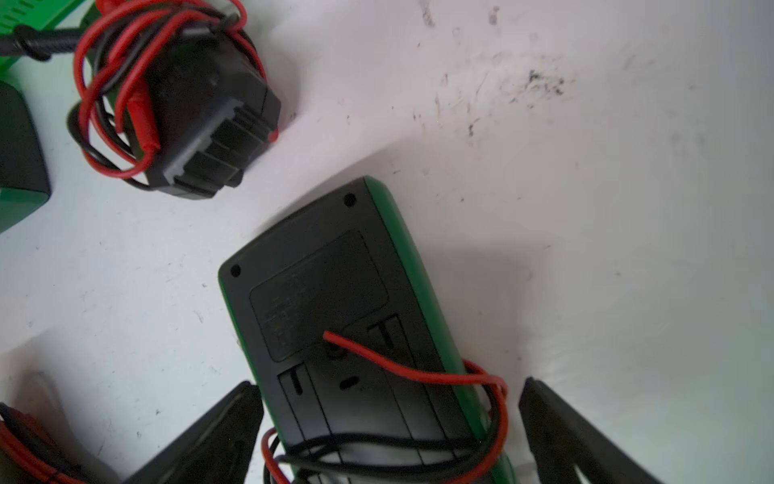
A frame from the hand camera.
Looking from the camera, where would a wedge on the test leads seen at 461,379 stop it from drifting sideways into the small black meter seen at 200,116, left or right?
Answer:
left
If you index the photo as a matrix with rows counted from the top, does the test leads seen at 461,379 sit in a later row than the small black meter seen at 200,116?
Answer:
yes
Suppose the small black meter seen at 200,116 gets nudged to the right in the picture; would it end up more centred?
Answer:
yes
